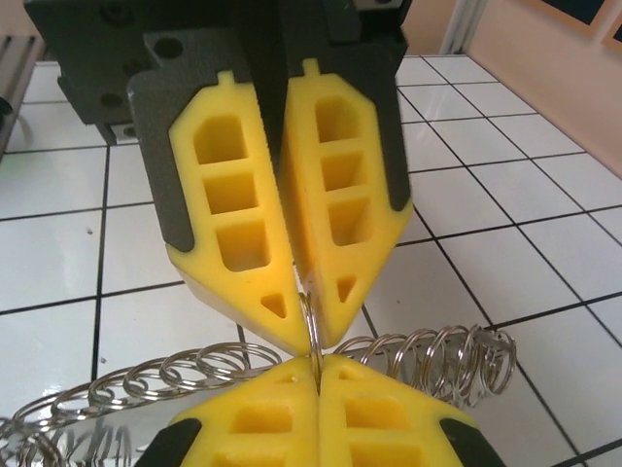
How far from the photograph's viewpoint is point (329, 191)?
0.316 ft

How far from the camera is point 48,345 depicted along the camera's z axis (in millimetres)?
265

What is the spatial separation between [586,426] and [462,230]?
7.49 inches

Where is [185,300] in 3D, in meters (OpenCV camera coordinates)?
(-0.099, 0.049, 0.301)

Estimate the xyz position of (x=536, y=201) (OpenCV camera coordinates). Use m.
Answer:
(0.259, -0.041, 0.435)

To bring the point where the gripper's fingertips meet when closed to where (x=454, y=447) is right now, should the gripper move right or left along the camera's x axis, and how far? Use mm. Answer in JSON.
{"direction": "right", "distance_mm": 19}

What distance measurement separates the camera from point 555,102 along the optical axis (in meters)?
0.60

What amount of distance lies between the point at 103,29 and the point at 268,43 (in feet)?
0.12

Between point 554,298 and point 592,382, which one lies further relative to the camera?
point 554,298

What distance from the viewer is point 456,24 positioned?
29.07 inches

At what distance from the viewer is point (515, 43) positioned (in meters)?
0.65

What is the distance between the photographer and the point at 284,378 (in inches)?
3.12

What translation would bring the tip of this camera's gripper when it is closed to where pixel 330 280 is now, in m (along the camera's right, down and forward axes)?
(0.003, -0.025, -0.006)

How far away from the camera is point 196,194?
8.1 cm

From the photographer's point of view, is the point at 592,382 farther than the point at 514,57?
No

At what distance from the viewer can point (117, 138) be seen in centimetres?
13.1

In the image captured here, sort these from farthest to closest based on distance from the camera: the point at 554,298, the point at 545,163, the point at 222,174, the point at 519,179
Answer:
1. the point at 545,163
2. the point at 519,179
3. the point at 554,298
4. the point at 222,174

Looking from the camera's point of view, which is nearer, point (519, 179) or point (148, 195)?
point (148, 195)

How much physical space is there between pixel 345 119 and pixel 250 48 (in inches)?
1.11

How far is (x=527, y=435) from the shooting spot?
260 millimetres

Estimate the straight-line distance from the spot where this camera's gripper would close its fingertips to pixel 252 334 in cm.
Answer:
20.3

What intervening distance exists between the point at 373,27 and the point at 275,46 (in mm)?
44

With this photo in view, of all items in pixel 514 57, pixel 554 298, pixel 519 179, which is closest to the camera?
pixel 554 298

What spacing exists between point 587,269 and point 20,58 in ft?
2.42

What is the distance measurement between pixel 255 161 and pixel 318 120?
2.0 cm

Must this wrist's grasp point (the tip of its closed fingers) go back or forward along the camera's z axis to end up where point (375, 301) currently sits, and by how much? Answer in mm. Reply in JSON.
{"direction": "forward", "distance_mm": 228}

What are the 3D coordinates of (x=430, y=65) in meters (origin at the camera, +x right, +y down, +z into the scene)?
(0.207, -0.297, 0.660)
